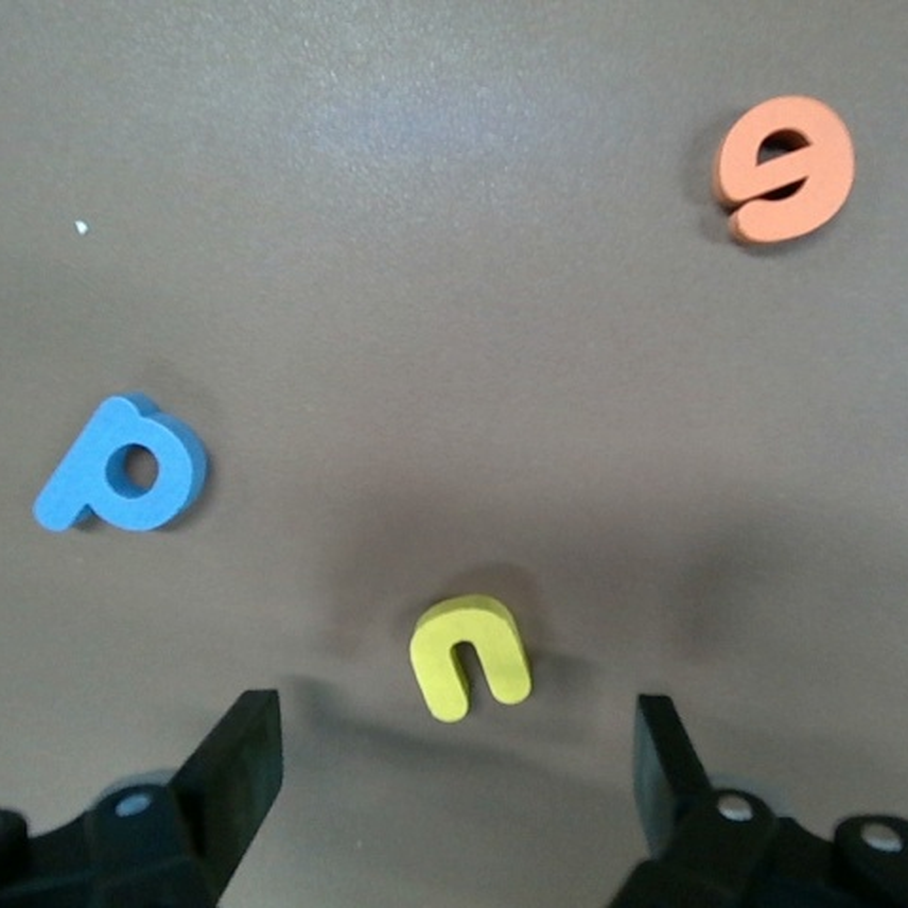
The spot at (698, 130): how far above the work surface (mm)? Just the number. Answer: 0
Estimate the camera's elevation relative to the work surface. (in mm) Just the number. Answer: 154
